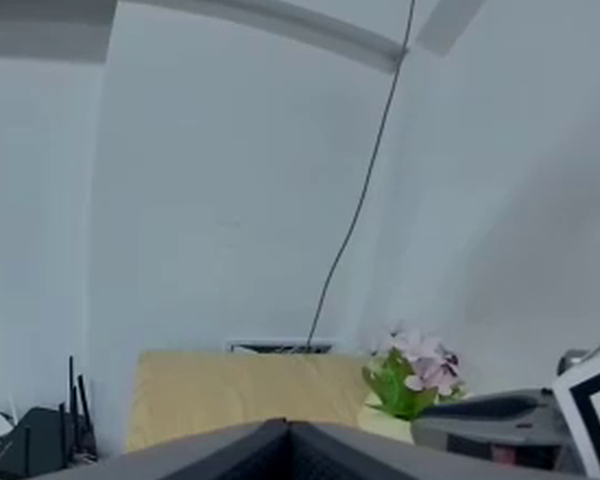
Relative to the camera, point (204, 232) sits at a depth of 72.0 cm.
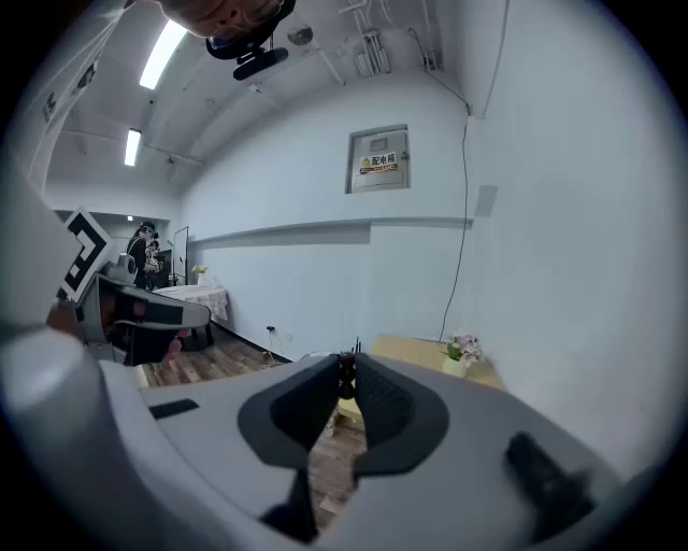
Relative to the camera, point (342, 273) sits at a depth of 133.2 cm.
